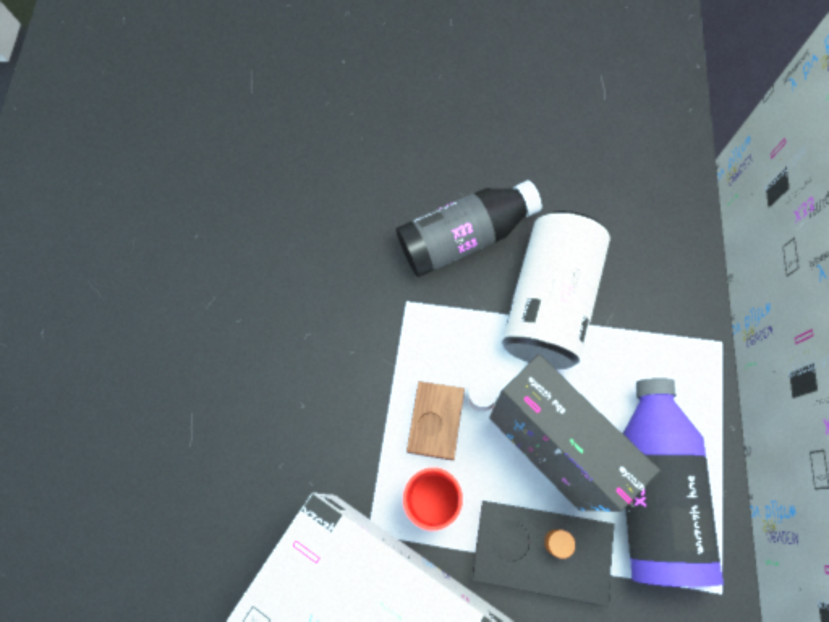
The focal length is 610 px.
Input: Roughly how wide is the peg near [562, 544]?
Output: 1.9 cm
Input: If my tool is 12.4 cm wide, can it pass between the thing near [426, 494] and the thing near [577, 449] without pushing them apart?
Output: No
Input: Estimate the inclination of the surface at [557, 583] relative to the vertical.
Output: 90 deg
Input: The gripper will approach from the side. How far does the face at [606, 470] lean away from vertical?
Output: 90 deg
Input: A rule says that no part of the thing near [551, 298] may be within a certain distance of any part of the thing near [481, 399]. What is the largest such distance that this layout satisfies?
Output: 3.1 cm
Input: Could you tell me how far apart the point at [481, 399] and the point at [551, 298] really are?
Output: 10.0 cm
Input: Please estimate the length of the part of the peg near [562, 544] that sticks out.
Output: 2.3 cm
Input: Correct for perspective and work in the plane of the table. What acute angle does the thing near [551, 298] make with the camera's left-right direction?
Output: 73 deg
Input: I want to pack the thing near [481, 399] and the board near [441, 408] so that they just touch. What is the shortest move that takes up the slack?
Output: 0.4 cm
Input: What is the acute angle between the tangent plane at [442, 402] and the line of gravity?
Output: 90 deg
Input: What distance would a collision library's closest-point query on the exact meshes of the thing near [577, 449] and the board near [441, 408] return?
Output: 2.4 cm
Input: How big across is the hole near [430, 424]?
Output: 2.0 cm
